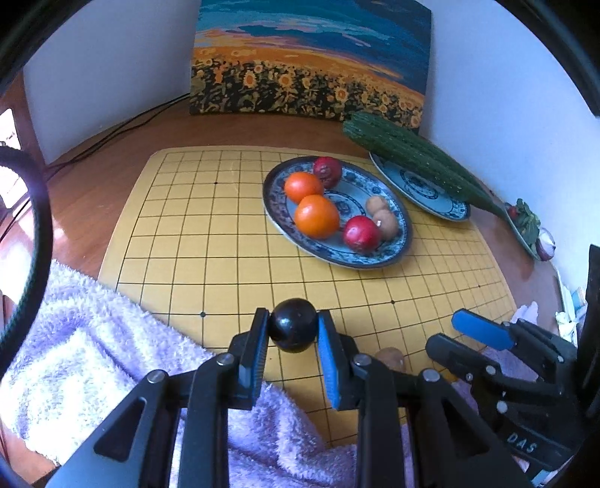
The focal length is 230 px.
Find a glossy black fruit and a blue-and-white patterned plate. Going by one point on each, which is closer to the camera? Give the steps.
Glossy black fruit: pixel (293, 325), depth ~ 10.5 cm
Blue-and-white patterned plate: pixel (406, 240), depth ~ 19.2 cm
Compare the depths: 10.5 < 19.2
Closer to the camera: glossy black fruit
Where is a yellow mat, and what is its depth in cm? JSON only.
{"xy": [210, 240], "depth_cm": 17.3}
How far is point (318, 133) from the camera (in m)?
0.331
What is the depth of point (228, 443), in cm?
8.8
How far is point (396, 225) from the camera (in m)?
0.189
